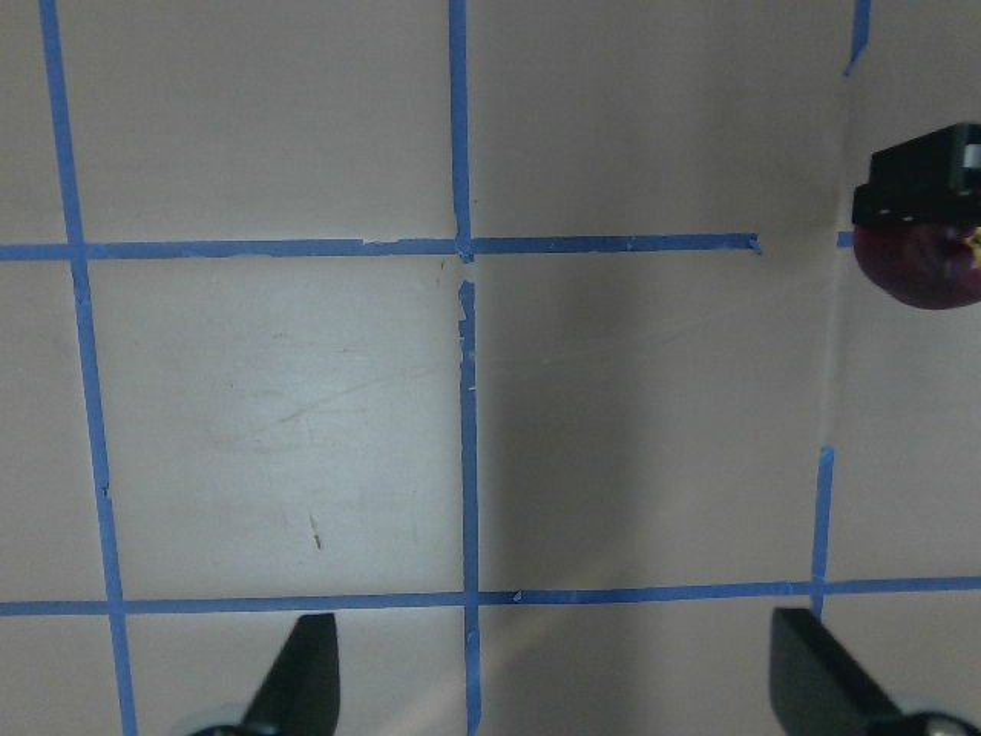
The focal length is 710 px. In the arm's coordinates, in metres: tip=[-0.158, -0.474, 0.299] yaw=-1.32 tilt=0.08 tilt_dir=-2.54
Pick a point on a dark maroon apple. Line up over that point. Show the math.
Dark maroon apple: at (928, 264)
Where the gripper would land: (501, 377)
Offset right in the picture: about 0.206 m
Offset up in the picture: about 0.073 m
Picture right, in the arm's axes = (cos(yaw), sin(yaw)) = (cos(-1.32), sin(-1.32)) = (0.248, -0.969)
Picture up, in the arm's axes = (-sin(yaw), cos(yaw)) = (0.969, 0.248)
Move = offset right * picture right + offset up * picture up = 0.206 * (0.248, -0.969) + 0.073 * (0.969, 0.248) = (0.122, -0.182) m
Target = tip + move = (-0.158, -0.474) + (0.122, -0.182) = (-0.036, -0.656) m
Distance to move = sqrt(0.122^2 + (-0.182)^2) = 0.219 m
Lined up before the move (within 0.02 m)? 0.219 >= 0.02, so no
